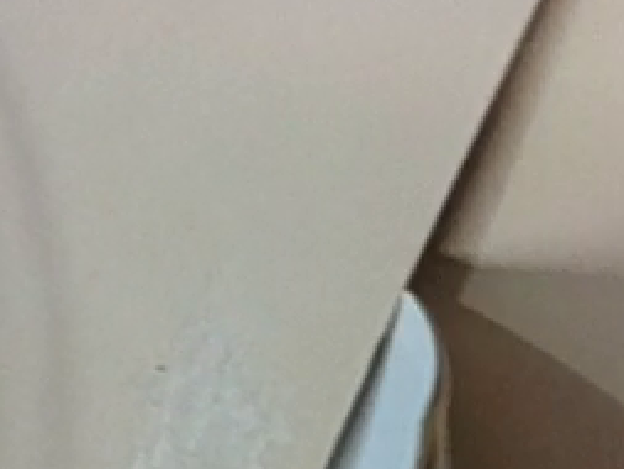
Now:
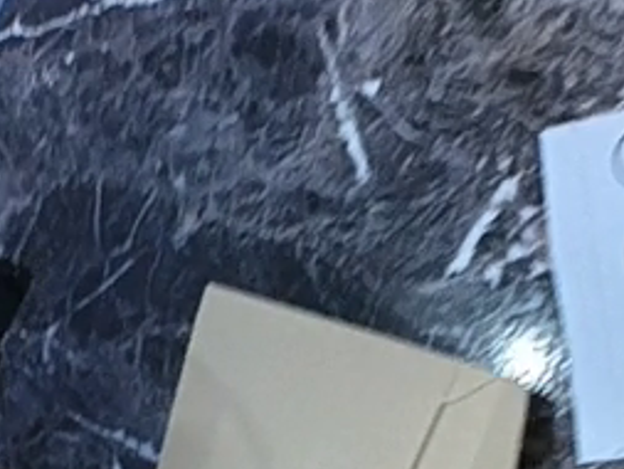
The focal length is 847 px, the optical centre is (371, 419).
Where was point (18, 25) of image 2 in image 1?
out of view
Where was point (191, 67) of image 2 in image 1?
out of view
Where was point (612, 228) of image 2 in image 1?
out of view
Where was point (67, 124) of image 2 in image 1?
out of view
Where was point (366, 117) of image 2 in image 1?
out of view
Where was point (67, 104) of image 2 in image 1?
out of view
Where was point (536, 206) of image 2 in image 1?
out of view
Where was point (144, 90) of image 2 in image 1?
out of view
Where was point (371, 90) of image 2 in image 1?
out of view
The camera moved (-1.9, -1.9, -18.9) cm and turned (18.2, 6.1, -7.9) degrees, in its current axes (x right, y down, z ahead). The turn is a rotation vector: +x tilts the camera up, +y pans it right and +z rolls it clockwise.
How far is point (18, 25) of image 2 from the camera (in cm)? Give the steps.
Match in image 1: out of view, so can't triangulate
Depth by eye ≈ 47.4 cm
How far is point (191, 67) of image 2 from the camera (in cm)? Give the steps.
Match in image 1: out of view, so can't triangulate
Depth by eye ≈ 37.1 cm
